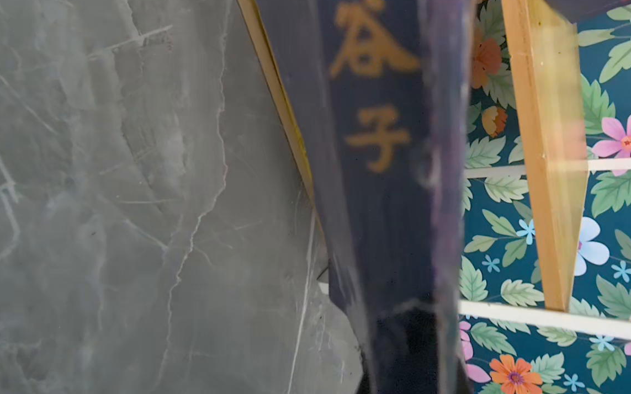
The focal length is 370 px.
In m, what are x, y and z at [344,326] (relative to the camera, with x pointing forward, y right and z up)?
(0.380, 0.033, -0.118)

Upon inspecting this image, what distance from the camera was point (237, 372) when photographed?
29.7 cm

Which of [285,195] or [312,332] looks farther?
[312,332]

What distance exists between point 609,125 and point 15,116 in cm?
49.4

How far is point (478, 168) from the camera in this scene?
0.483 m

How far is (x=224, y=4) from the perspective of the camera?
278 millimetres

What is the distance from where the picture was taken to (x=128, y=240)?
24.5 centimetres

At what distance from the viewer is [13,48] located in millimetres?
208

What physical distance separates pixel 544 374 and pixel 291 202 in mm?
513

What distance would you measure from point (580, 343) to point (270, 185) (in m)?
0.502

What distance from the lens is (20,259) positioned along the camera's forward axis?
0.703 feet

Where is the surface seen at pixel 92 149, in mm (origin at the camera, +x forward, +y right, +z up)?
(230, -112, 25)

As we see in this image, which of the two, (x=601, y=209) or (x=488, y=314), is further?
(x=601, y=209)

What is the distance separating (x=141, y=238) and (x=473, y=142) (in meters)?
0.394

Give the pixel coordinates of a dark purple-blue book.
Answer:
(383, 100)

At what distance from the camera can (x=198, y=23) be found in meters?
0.267

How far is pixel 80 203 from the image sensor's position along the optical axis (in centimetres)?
22.9

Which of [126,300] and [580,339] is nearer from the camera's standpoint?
[126,300]
